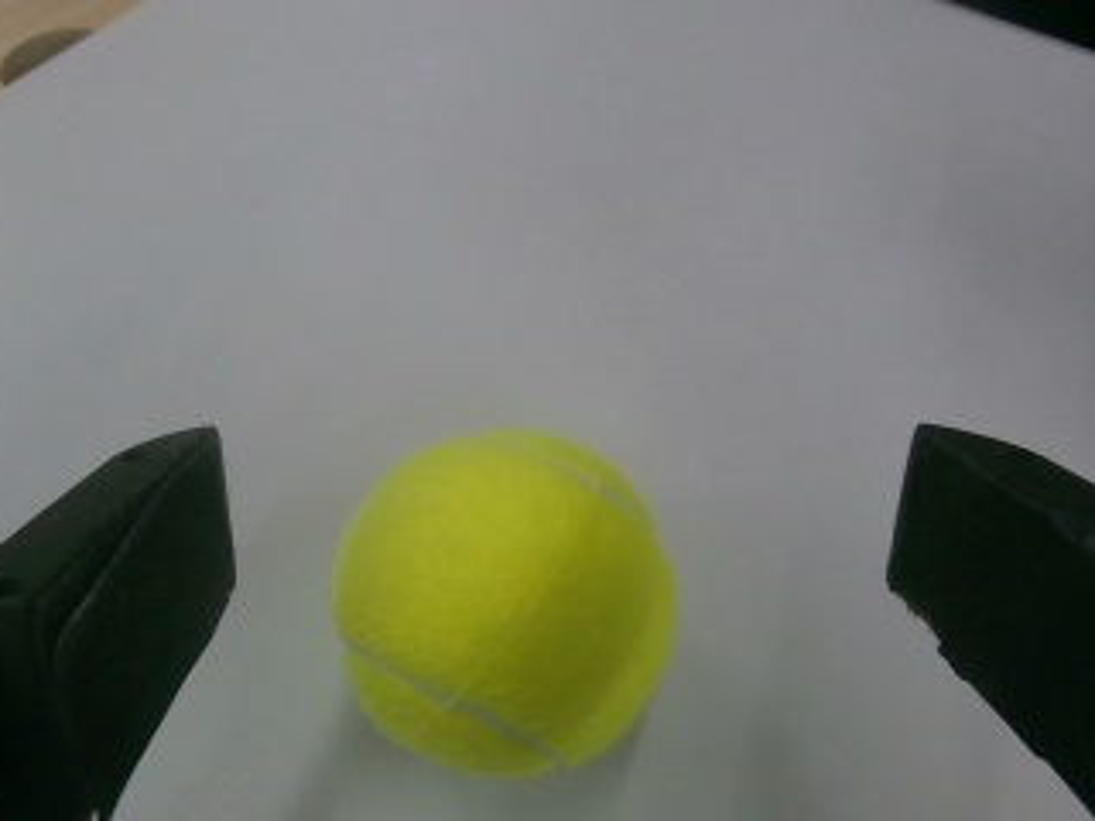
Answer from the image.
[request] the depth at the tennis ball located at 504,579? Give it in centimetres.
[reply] about 12.1 cm
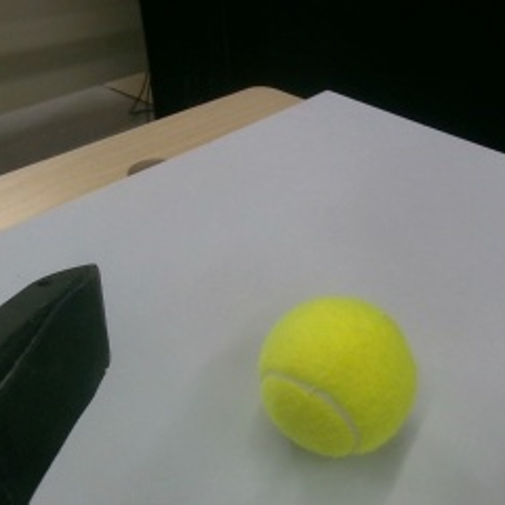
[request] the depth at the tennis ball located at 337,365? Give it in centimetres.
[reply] about 17.1 cm
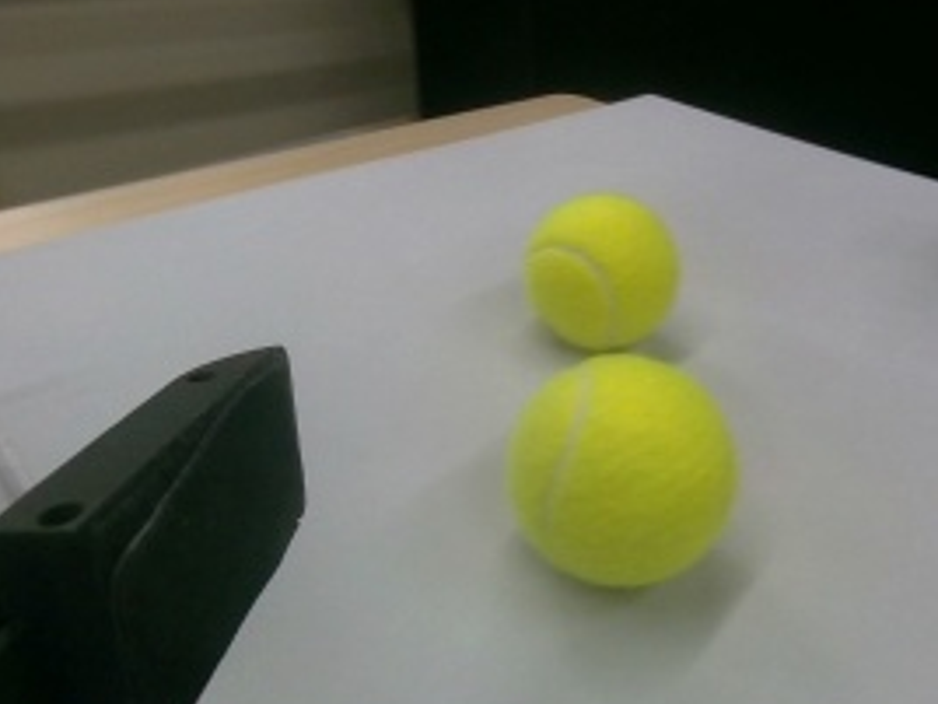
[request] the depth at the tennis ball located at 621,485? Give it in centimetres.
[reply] about 19.3 cm
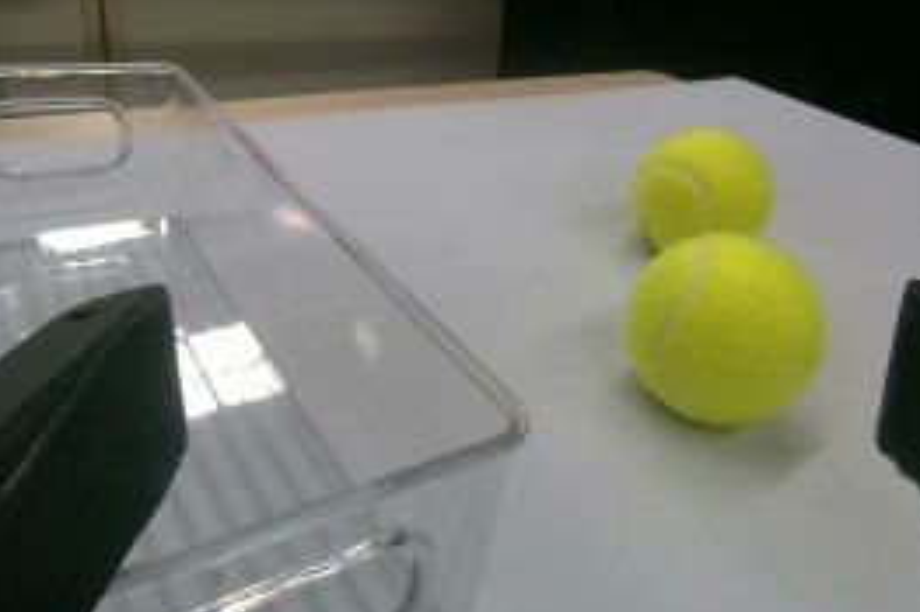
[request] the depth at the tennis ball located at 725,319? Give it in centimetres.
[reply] about 23.7 cm
